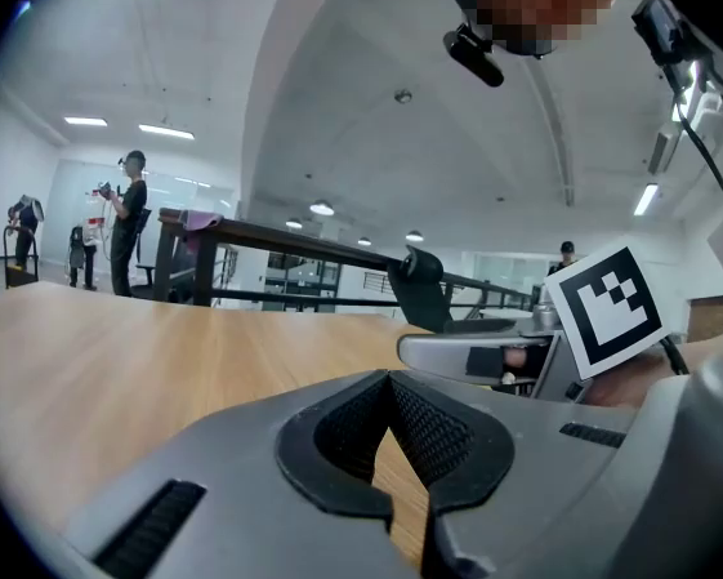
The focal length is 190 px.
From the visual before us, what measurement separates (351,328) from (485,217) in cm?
542.3

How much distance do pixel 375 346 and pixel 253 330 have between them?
28.0 centimetres

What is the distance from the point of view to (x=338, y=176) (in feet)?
13.187

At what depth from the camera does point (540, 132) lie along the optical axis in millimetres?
1627

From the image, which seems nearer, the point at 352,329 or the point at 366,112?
the point at 352,329

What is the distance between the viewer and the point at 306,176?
13.453ft

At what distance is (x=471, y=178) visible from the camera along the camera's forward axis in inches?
129.10

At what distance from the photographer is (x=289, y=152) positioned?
329.0cm

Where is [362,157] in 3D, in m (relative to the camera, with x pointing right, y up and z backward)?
(-0.020, 2.539, -3.297)

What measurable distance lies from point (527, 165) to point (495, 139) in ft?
3.148

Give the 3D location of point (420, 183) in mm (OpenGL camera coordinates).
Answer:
(1296, 2367, -3848)

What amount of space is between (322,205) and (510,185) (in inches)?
161.91

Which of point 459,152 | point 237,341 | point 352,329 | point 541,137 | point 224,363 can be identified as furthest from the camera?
point 459,152

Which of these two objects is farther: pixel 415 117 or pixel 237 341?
pixel 415 117

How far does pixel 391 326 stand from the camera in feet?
2.176

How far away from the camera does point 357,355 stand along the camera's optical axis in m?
0.384

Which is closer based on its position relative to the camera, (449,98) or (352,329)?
(352,329)

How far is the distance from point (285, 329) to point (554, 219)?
5.828 m

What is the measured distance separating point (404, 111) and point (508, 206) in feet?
12.062

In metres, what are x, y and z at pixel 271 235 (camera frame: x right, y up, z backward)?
(-0.313, 0.182, -0.630)

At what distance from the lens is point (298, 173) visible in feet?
13.183

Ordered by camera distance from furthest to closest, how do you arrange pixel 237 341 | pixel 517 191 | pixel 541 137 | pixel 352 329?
pixel 517 191 → pixel 541 137 → pixel 352 329 → pixel 237 341

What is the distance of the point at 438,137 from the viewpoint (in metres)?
2.458
